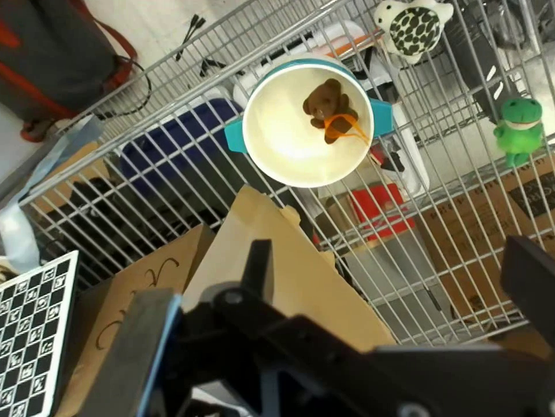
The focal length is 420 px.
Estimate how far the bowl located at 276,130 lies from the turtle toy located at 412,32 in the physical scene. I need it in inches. 6 inches
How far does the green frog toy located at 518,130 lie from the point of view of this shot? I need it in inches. 17 inches
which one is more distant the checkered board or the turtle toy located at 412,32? The checkered board
